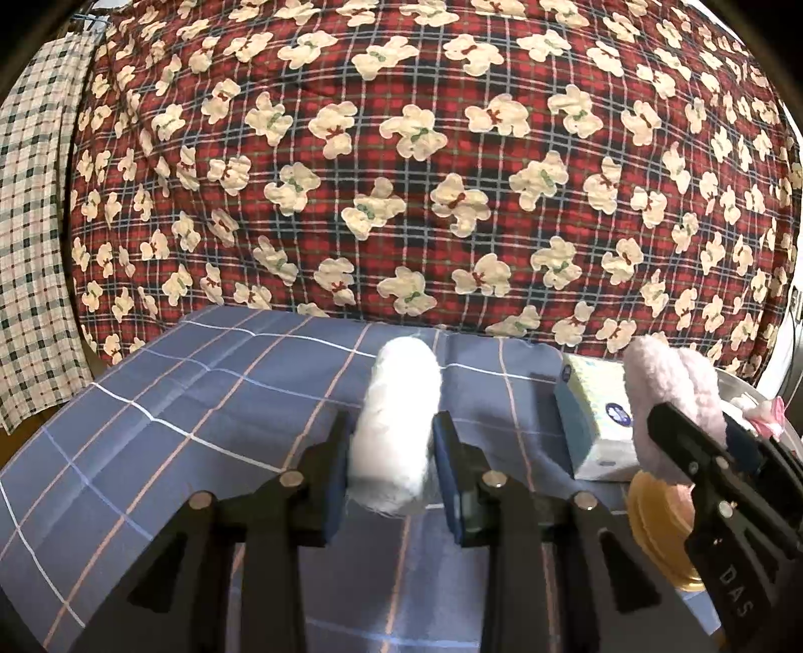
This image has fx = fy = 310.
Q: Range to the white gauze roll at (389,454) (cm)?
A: Approximately 9.4 cm.
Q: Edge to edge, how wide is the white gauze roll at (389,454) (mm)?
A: Approximately 27 mm.
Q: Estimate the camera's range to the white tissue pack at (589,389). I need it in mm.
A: Approximately 225 mm.
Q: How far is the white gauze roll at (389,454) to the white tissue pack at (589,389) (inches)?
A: Approximately 8.5 in.
